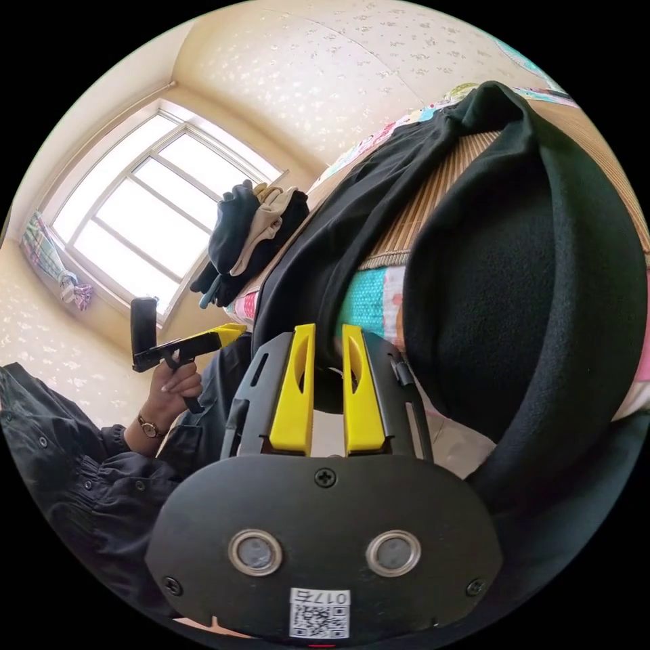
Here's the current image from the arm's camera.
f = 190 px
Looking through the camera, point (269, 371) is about 9 centimetres away.
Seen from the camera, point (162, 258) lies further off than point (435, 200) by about 116 centimetres.
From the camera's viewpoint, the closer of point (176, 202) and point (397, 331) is point (397, 331).
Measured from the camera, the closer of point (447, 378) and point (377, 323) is point (447, 378).
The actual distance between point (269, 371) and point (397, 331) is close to 10 centimetres.
